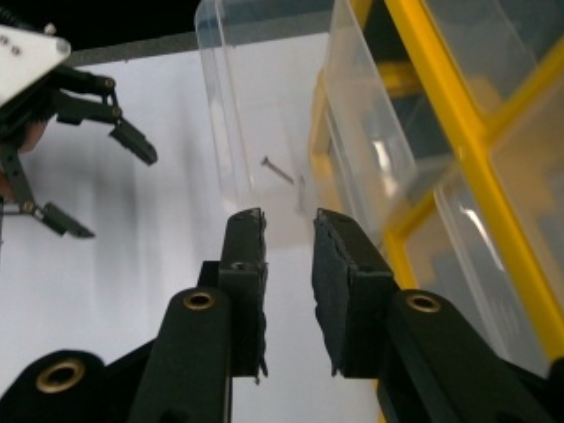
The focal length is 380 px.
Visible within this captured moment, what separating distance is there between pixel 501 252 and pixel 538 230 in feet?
0.05

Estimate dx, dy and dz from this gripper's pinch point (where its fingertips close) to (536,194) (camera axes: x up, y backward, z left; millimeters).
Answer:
(12, -14, -80)

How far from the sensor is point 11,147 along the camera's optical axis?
23.9 centimetres

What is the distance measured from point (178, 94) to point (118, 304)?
0.24 meters

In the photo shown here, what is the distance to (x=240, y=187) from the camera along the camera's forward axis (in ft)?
0.56

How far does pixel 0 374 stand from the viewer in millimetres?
293

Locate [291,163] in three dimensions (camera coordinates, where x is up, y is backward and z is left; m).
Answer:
(0.050, -0.401, -0.009)

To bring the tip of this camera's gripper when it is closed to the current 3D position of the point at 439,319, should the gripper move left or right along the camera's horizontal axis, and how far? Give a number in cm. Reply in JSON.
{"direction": "right", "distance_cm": 2.7}

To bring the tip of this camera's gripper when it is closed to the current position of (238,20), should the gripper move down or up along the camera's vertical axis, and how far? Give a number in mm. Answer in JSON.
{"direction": "up", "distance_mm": 114}

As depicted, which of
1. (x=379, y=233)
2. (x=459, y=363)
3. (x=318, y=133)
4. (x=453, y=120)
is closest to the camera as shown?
(x=459, y=363)

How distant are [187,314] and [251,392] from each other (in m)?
0.28

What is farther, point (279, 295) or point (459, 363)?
point (279, 295)

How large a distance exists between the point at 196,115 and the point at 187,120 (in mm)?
12

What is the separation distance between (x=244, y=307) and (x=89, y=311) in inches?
12.18

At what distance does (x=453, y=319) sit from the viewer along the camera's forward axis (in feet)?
0.22

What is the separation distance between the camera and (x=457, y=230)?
0.520ft

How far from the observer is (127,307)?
1.087ft

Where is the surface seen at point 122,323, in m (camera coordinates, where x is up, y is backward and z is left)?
(-0.098, -0.325, 0.140)

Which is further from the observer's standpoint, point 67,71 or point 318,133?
point 318,133

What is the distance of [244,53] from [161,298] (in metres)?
0.22

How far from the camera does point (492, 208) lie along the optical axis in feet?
0.46

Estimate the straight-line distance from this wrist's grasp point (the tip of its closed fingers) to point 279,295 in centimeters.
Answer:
24.2

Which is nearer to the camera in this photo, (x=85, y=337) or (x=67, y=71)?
(x=67, y=71)

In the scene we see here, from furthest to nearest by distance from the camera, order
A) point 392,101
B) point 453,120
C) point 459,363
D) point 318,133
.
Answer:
point 318,133 > point 392,101 > point 453,120 > point 459,363

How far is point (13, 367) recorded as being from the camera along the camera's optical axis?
0.30 m

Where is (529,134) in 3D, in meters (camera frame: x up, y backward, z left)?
(0.024, -0.124, -0.076)

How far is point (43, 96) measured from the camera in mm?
253
